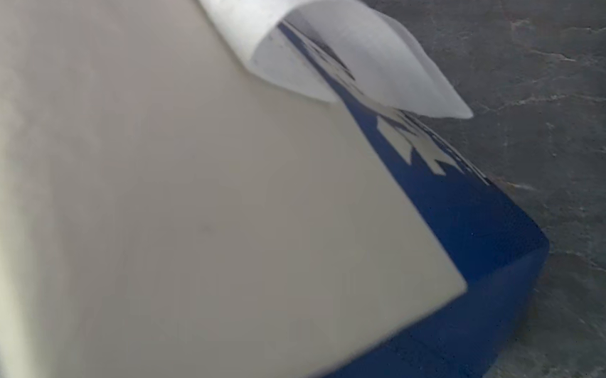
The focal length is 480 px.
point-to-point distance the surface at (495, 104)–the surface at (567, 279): 9.7 centimeters
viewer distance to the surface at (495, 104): 30.3 centimeters
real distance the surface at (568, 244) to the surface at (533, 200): 2.5 centimeters
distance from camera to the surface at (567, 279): 26.5 centimeters
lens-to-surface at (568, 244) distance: 26.9 centimeters
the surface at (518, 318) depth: 26.6 centimeters
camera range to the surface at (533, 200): 28.1 centimeters
